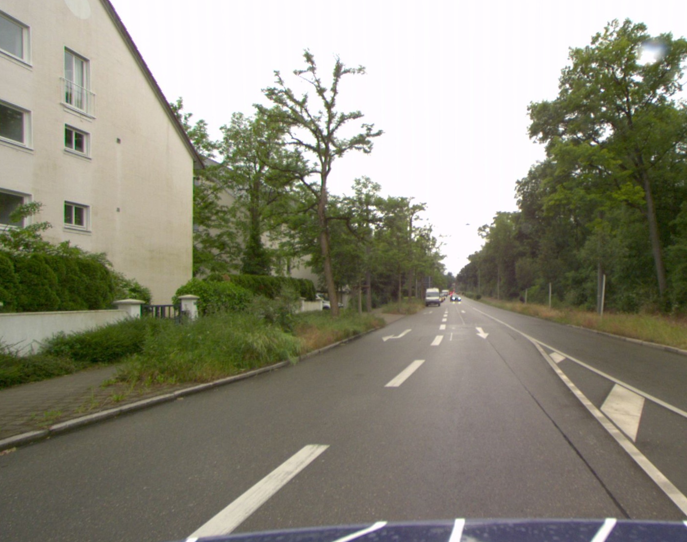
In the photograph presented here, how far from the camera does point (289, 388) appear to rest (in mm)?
8679

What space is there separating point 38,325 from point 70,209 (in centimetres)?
1105

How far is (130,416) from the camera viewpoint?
7008 millimetres

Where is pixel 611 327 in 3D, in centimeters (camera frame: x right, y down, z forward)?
(1001, 207, 1467)

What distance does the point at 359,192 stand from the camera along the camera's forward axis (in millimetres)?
18448

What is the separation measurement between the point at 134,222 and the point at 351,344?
1094 centimetres

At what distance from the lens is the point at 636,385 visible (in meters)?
6.91

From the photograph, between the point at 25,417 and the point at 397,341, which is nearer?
the point at 25,417

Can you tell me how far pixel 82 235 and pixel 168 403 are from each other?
1329 cm

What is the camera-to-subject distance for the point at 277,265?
109 feet

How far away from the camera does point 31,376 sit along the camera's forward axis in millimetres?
9761

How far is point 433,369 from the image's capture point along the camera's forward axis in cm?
951

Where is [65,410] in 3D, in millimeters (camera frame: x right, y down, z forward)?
(-3744, 2022, 7561)

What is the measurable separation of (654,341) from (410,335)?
8.95 m

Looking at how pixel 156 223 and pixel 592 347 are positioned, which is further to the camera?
pixel 156 223

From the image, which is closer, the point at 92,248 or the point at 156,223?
the point at 92,248

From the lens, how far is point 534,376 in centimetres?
797

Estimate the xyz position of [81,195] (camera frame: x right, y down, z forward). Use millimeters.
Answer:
(-8695, -2585, 19002)

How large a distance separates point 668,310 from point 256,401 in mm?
25714

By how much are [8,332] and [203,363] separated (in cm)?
421

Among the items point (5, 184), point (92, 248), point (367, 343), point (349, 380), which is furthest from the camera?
point (92, 248)

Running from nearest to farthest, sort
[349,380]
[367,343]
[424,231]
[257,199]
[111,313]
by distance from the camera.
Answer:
[349,380] < [111,313] < [367,343] < [257,199] < [424,231]

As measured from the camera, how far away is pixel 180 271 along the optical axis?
2331 centimetres
